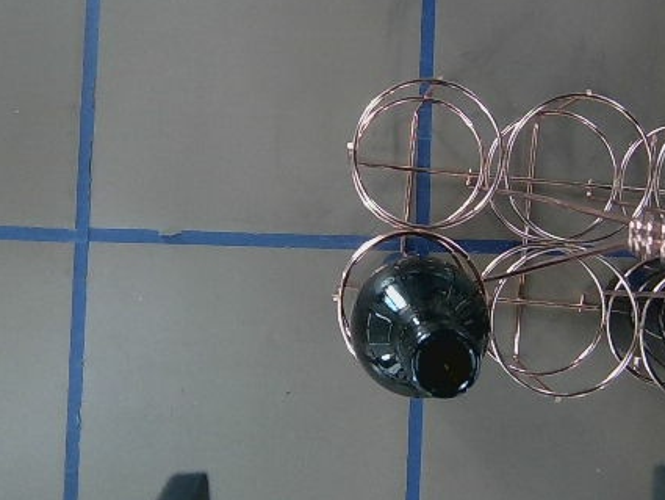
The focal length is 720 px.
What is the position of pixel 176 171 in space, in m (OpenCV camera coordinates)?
(-0.113, -0.057, 0.530)

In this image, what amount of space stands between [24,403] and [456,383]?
38.3 centimetres

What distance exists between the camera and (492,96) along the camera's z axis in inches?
20.42

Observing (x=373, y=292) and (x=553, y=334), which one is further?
(x=553, y=334)

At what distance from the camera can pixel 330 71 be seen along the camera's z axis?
0.522 metres

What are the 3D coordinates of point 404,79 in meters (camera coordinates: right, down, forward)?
(0.053, -0.125, 0.521)

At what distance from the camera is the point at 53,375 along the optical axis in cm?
53.8

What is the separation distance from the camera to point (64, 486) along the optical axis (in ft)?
1.775

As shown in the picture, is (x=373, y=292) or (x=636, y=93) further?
(x=636, y=93)

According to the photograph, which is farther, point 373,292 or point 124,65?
point 124,65

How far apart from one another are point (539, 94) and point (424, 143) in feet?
0.300

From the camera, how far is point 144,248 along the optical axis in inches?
20.97

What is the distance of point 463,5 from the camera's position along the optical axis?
51.6 centimetres

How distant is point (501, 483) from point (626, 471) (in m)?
0.092

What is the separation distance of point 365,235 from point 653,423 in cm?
25.2

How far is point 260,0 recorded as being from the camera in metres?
0.522

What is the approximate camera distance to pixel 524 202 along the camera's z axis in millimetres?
521

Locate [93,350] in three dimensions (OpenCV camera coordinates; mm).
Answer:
(-172, 72, 537)

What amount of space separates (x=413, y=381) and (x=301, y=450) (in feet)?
0.925

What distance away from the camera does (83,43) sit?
0.528 meters

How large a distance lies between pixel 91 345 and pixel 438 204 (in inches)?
10.66
